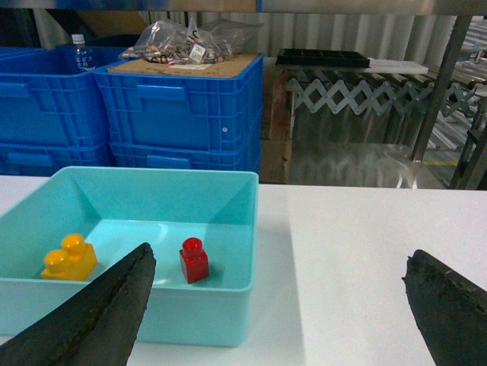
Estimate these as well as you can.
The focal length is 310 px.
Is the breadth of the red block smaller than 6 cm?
Yes.

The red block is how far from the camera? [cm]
Its depth is about 39.3 cm.

